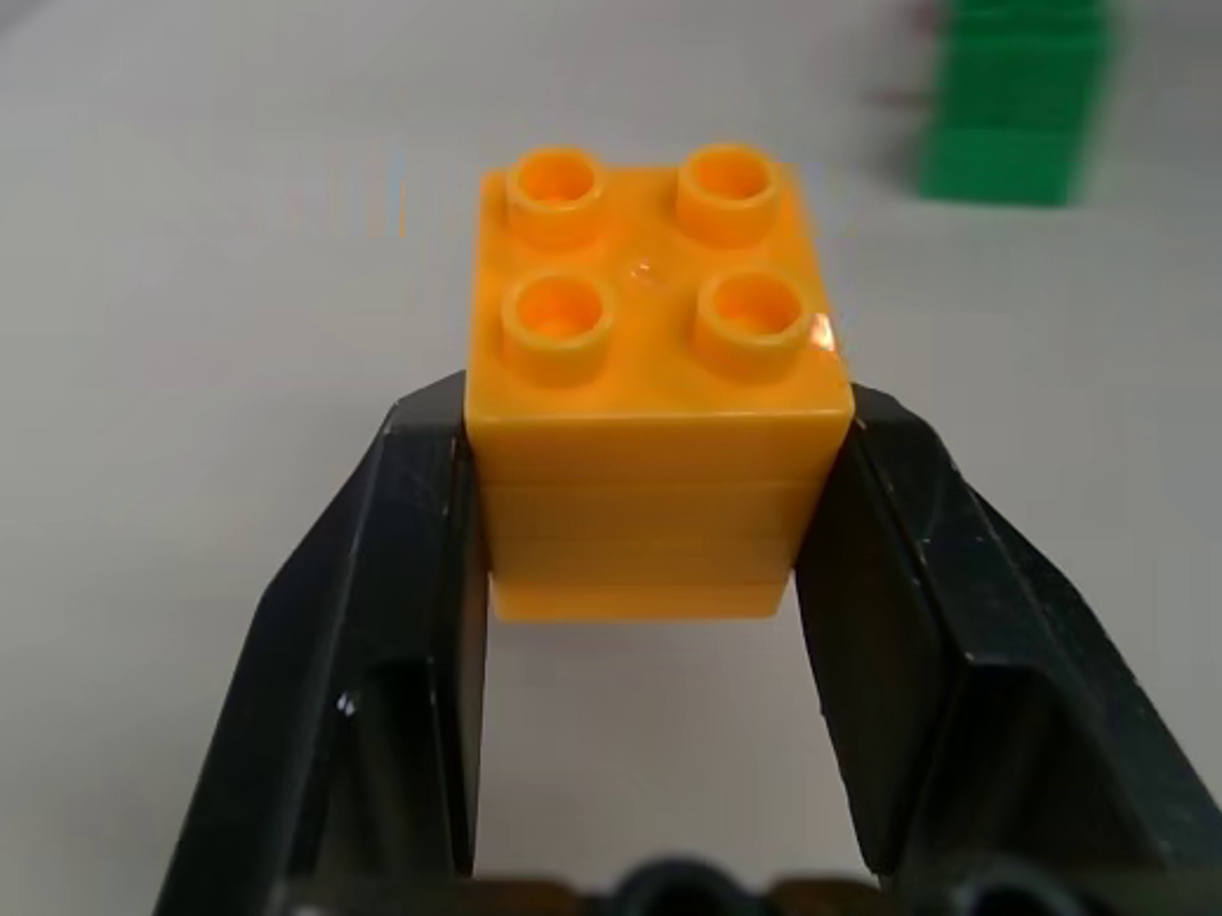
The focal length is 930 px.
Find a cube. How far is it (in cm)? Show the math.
Position in the image: (651, 377)
Edges: (469, 385), (848, 379)
Size in pixels = sqrt((848 - 469)**2 + (385 - 379)**2) = 379 px
Physical size ~ 3.2 cm
Distance from the camera = focal length * physical size / size in pixels = 930 * 3.2 / 379 = 7.9 cm
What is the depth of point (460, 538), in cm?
6.9
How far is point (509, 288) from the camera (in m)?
0.09
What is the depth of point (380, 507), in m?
0.07
